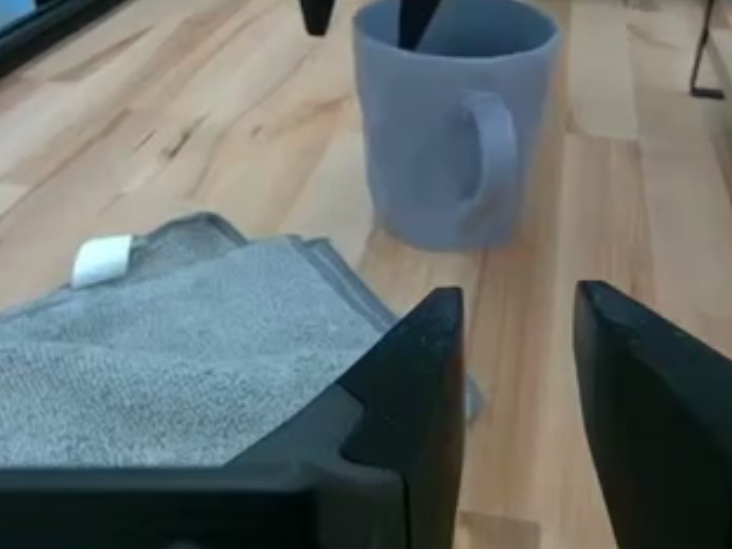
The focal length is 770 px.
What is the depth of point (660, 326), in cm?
9.0
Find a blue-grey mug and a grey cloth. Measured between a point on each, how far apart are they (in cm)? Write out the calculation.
Blue-grey mug: pixel (450, 93), depth ≈ 29.8 cm
Grey cloth: pixel (151, 366), depth ≈ 25.0 cm
Offset across the image ≈ 13.7 cm
Depth offset = 29.8 − 25.0 = 4.8 cm
Straight-line distance = √(offset across the image² + depth offset²) = √(13.7² + 4.8²) = 14.5 cm
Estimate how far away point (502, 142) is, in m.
0.300
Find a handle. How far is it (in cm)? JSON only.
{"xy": [497, 187], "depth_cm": 31.3}
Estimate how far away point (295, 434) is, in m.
0.064
